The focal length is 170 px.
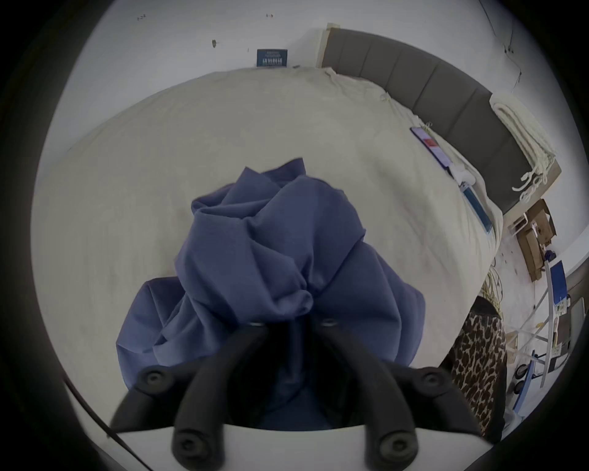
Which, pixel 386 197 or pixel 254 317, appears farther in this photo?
pixel 386 197

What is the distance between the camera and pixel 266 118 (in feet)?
0.923

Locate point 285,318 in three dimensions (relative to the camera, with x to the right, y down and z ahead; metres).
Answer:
(-0.005, 0.047, 0.091)

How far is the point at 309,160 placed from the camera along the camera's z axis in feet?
0.781

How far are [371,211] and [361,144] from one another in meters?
0.159

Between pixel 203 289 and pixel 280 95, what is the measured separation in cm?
47.0

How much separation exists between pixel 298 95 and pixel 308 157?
0.280 m

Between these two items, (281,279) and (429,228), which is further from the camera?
(429,228)

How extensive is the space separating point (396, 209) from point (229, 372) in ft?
0.855

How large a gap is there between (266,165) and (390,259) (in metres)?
0.200

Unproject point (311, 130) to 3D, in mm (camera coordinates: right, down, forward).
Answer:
(29, -192, 279)

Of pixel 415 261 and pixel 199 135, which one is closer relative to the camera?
pixel 415 261

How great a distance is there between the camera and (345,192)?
0.722 ft

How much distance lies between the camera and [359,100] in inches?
16.12

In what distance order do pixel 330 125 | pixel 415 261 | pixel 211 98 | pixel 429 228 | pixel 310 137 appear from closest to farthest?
pixel 415 261 < pixel 429 228 < pixel 310 137 < pixel 330 125 < pixel 211 98

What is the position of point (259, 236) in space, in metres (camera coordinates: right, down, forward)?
(-0.023, 0.001, 0.111)

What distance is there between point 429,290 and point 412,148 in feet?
1.117

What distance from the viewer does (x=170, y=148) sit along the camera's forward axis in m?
0.217

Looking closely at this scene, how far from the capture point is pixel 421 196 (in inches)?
9.85

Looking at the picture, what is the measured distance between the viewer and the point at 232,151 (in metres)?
0.226

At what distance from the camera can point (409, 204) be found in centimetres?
23.4

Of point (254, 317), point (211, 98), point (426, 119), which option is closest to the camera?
point (254, 317)

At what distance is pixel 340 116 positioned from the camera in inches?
12.89
